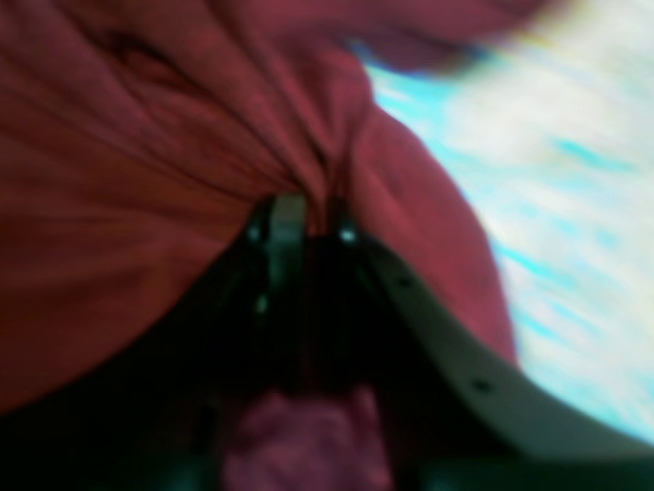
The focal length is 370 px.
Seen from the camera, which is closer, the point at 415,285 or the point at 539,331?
the point at 415,285

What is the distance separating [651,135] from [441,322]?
5.52 inches

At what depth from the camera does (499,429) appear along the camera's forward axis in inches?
1.89

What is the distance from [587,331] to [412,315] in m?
0.115

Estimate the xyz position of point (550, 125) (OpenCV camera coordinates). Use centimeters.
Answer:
(8.0, -4.3, 13.9)

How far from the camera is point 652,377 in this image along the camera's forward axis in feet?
0.514

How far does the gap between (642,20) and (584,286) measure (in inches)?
3.98

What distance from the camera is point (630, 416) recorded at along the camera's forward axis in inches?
6.11

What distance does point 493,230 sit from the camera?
5.38 inches

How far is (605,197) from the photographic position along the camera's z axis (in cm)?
14.6

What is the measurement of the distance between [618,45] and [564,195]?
5.9 centimetres

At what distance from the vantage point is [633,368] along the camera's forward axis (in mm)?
154

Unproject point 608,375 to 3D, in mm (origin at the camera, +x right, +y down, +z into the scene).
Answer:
(110, 51, 151)

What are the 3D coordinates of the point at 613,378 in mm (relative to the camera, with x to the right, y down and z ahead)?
(112, 52, 152)

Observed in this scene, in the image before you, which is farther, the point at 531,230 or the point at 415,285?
the point at 531,230

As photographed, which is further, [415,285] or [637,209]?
[637,209]

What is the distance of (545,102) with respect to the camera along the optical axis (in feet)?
0.452

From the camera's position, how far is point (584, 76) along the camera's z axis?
0.140 meters

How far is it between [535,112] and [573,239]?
0.049m

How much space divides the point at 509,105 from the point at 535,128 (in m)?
0.013

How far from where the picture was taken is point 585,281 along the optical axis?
0.146 metres
